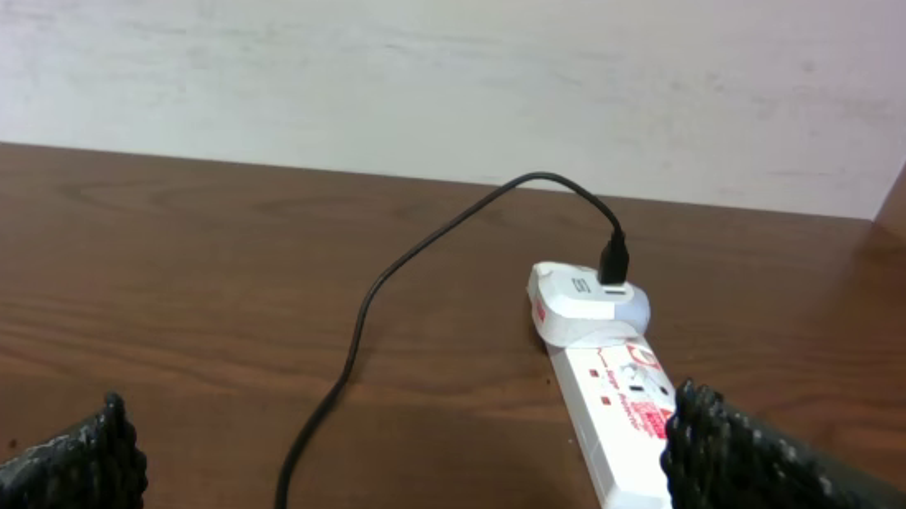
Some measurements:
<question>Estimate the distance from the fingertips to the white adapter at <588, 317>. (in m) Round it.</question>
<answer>0.26 meters.</answer>
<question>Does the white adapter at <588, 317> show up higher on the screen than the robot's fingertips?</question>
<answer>Yes.</answer>
